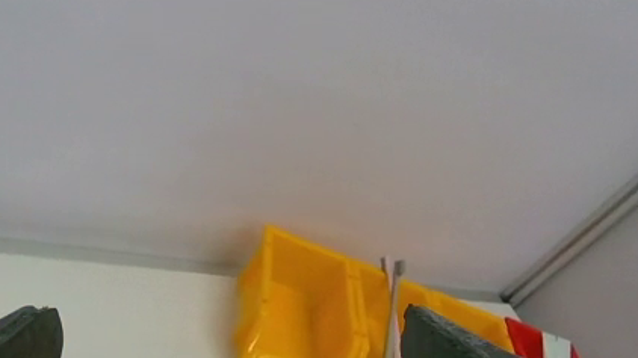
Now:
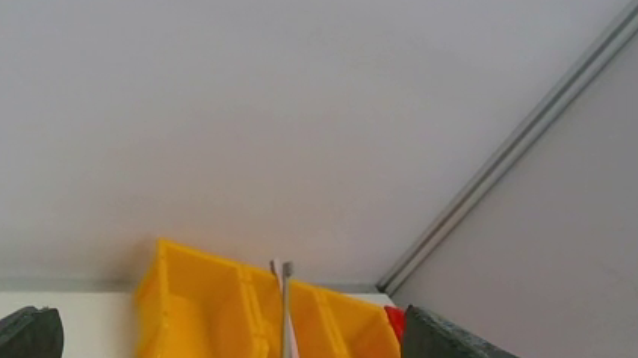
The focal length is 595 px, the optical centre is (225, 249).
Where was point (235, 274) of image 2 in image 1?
[342, 267]
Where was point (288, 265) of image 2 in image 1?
[399, 263]
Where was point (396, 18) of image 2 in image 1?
[545, 1]
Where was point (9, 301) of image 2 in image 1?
[117, 274]
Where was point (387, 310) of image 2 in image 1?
[508, 322]
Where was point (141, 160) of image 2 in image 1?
[253, 144]
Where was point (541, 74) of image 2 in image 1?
out of view
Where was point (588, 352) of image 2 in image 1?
out of view
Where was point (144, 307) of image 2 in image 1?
[245, 292]
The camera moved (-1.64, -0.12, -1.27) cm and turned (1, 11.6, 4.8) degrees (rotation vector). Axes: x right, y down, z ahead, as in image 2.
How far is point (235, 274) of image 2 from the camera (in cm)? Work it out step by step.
Match in image 1: (342, 267)
Lens distortion: small
Corrected for the turn = (342, 267) rotated by (-1, -11.6, -4.8) degrees = (222, 272)
Shift in x = 222 - 235 = -13 px
Pixels from centre = 222 - 225 = -3 px
Depth = (focal length * move right - pixels from centre * move ahead) / shift = (595 * (-1.64) - (-3) * (-1.27)) / (-13) = (-975.8 - 3.81) / (-13) = -979.61 / (-13) = 75.4 cm
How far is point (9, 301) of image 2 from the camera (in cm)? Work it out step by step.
Match in image 1: (117, 274)
Lens distortion: small
Corrected for the turn = (117, 274) rotated by (-1, -11.6, -4.8) degrees = (-11, 301)
Shift in x = -11 - 9 = -20 px
Pixels from centre = -11 - 225 = -236 px
Depth = (focal length * move right - pixels from centre * move ahead) / shift = (595 * (-1.64) - (-236) * (-1.27)) / (-20) = (-975.8 - 299.72) / (-20) = -1275.52 / (-20) = 63.8 cm
